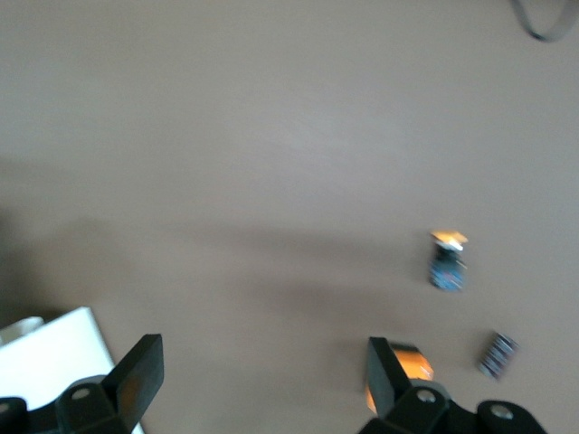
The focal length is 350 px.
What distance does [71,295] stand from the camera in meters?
0.572

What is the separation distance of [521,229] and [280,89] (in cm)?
40.7

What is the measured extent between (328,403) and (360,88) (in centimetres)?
49.2

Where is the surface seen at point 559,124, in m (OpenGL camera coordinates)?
(0.376, 0.132, -0.486)

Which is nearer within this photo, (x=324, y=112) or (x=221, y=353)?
(x=324, y=112)

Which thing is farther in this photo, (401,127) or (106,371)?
(106,371)

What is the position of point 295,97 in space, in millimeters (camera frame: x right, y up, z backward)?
(5, 176, -509)

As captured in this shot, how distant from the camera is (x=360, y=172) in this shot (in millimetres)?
515

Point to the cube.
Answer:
(415,363)

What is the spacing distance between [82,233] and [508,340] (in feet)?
2.231

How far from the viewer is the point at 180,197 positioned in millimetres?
539

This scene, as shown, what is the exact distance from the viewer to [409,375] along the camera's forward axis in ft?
1.570

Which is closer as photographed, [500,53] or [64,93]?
[500,53]

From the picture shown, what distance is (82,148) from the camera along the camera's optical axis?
21.30 inches

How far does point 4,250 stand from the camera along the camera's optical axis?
1.871 ft

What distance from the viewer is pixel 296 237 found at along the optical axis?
20.99 inches

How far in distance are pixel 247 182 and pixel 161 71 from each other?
208mm

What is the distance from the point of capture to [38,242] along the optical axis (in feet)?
1.853
